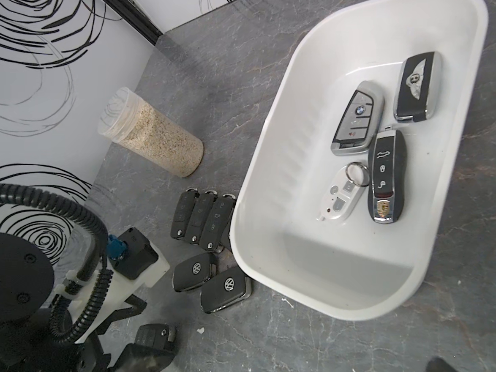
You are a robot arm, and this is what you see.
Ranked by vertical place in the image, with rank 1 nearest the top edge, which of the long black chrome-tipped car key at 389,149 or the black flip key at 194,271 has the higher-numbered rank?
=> The black flip key
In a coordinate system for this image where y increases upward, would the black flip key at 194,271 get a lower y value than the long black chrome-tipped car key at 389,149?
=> Yes
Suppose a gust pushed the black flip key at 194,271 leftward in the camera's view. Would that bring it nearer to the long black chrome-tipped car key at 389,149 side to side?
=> No
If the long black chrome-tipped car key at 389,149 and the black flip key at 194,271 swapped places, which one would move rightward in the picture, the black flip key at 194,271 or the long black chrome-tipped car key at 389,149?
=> The black flip key
